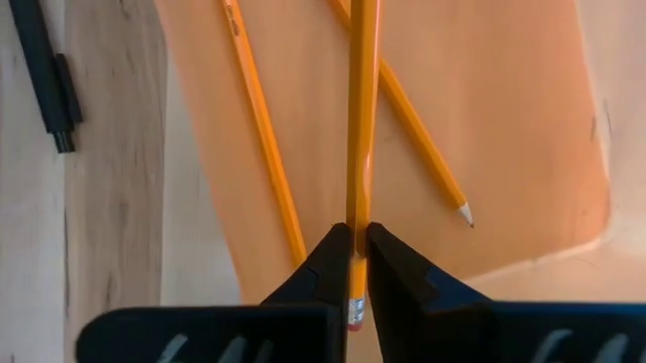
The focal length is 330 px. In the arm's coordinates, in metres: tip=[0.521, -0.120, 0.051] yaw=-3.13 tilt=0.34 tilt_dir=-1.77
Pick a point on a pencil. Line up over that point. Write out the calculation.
Pencil: at (360, 121)
Where the gripper would land: (345, 218)
Gap right in the picture: about -0.004 m
Gap up in the picture: about 0.036 m
Picture right, in the arm's axes = (cos(yaw), sin(yaw)) = (cos(-3.13), sin(-3.13)) = (-1.000, -0.012)
Picture up, in the arm's axes = (-sin(yaw), cos(yaw)) = (0.012, -1.000)
Move = gap right * picture right + gap up * picture up = -0.004 * (-1.000, -0.012) + 0.036 * (0.012, -1.000) = (0.004, -0.036) m
New position = tip + move = (0.521, -0.120) + (0.004, -0.036) = (0.525, -0.156) m
Distance to move = sqrt(0.004^2 + (-0.036)^2) = 0.036 m
Lined up before the move (within 0.02 m)? 0.036 >= 0.02, so no
